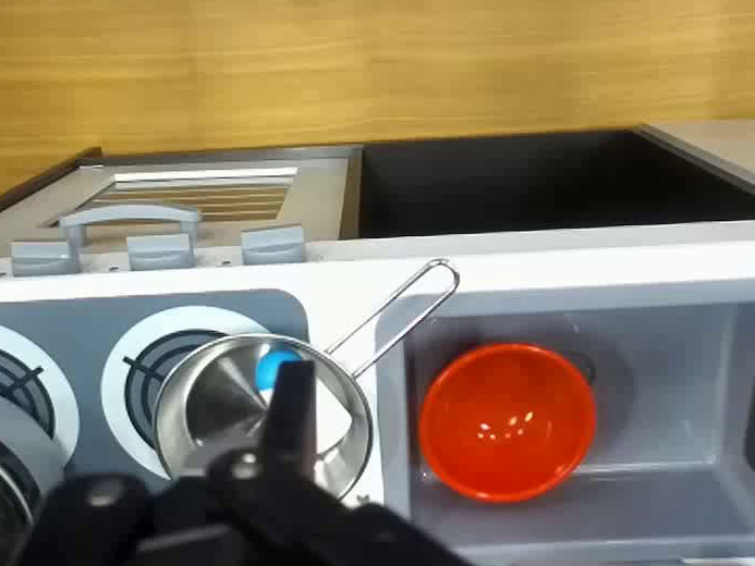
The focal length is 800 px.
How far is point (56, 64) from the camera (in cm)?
88.8
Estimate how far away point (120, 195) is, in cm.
73.3
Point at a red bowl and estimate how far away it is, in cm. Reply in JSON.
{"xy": [507, 418], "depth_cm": 51.7}
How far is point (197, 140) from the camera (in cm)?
91.7
